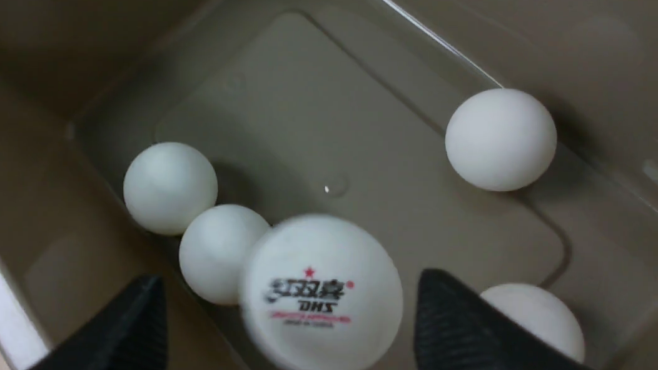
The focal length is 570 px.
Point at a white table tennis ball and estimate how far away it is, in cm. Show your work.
Position in the image: (500, 141)
Edges: (501, 89), (501, 190)
Size in pixels = 190 - 89 = 101 px
Physical size ~ 4.0 cm
Depth = focal length * physical size / size in pixels = 570 * 4.0 / 101 = 22.6 cm
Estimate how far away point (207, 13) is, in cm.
29.8
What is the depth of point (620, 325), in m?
0.215
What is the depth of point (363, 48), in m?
0.276
